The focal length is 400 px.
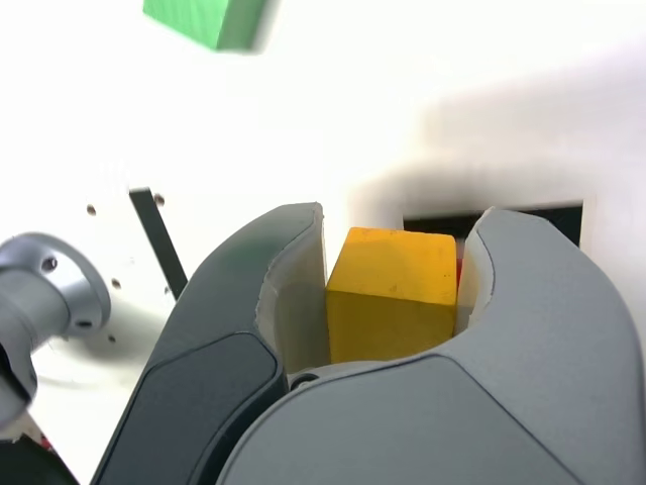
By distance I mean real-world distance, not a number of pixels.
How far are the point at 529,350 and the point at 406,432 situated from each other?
0.025 meters

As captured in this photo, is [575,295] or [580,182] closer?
[575,295]

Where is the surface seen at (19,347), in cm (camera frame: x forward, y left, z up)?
(28.5, 21.9, -7.6)

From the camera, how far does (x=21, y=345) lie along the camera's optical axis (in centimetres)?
28.7

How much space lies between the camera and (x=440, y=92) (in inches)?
8.04

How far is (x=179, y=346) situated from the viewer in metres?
0.074

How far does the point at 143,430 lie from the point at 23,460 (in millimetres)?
1578

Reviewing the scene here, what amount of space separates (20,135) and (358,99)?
0.248m

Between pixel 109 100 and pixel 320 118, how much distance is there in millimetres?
141

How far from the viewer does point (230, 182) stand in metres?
0.259

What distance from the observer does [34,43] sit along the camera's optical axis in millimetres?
247

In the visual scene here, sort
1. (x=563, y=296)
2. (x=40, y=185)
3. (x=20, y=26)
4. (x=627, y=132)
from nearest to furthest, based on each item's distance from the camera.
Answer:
(x=563, y=296) → (x=627, y=132) → (x=20, y=26) → (x=40, y=185)

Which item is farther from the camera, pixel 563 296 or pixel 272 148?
pixel 272 148

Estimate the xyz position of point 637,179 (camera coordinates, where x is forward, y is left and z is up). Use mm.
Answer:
(200, -163, 33)

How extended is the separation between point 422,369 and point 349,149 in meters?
0.185

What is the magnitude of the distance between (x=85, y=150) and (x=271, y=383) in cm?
27.7

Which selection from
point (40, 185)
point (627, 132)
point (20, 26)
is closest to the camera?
point (627, 132)

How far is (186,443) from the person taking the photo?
0.193 feet

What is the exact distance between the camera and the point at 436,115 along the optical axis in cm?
21.0

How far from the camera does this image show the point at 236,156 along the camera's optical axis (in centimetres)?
24.9

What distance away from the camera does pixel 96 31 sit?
0.768 ft

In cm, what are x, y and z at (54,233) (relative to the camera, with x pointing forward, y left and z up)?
(32.1, 21.9, 0.8)
